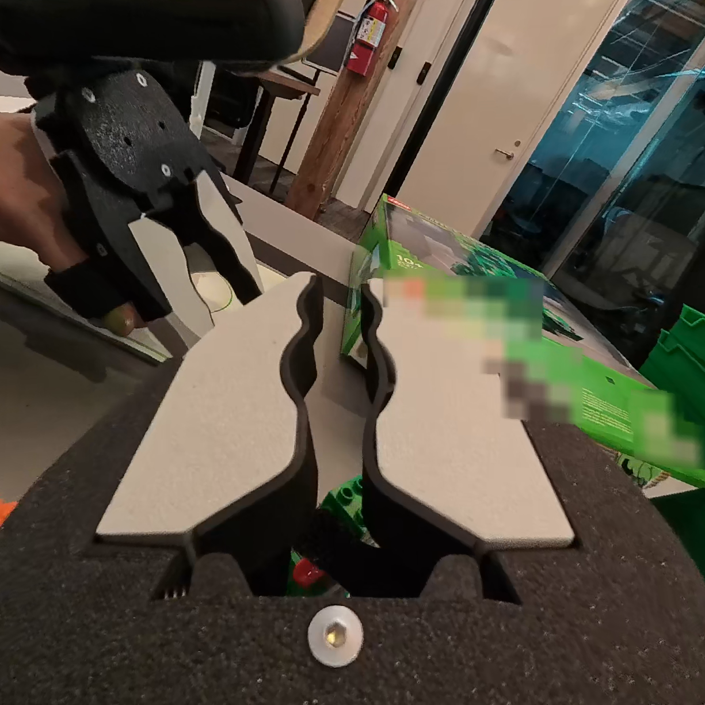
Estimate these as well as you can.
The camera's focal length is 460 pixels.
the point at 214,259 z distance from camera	258mm
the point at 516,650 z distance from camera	52mm
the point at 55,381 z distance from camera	205mm
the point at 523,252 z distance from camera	3784mm
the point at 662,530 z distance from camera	68mm
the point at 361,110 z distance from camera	2314mm
